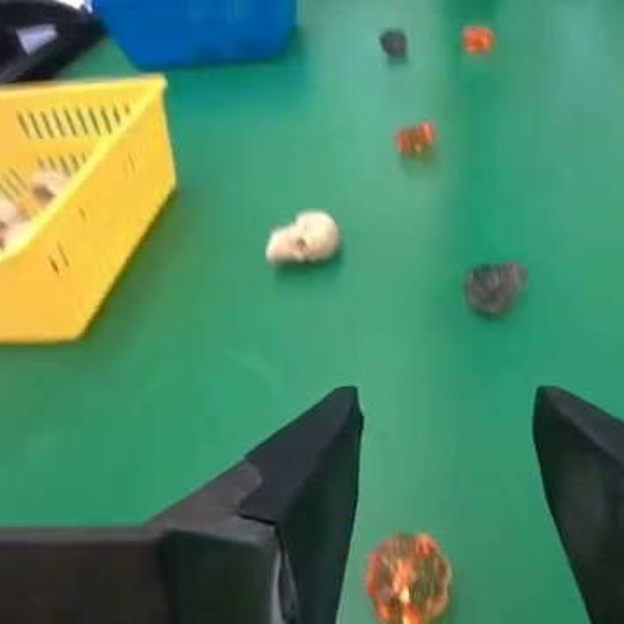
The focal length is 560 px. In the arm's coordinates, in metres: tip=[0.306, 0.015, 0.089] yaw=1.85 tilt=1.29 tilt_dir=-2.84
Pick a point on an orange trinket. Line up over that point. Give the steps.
Orange trinket: at (404, 574)
Going straight down, the gripper lands at: (456, 612)
Offset right in the image ≈ -0.014 m
Offset up in the image ≈ 0.011 m
Image right, in the arm's axes = (cos(yaw), sin(yaw)) = (cos(1.85), sin(1.85)) = (-0.276, 0.961)
Image up, in the arm's axes = (-sin(yaw), cos(yaw)) = (-0.961, -0.276)
Move = offset right × image right + offset up × image up = -0.014 × (-0.276, 0.961) + 0.011 × (-0.961, -0.276) = (-0.007, -0.016) m
Target = tip + move = (0.306, 0.015) + (-0.007, -0.016) = (0.299, -0.001) m
Length of the move = √((-0.007)² + (-0.016)²) = 0.017 m
Lined up before the move (within 0.02 m)? 0.017 < 0.02, so yes
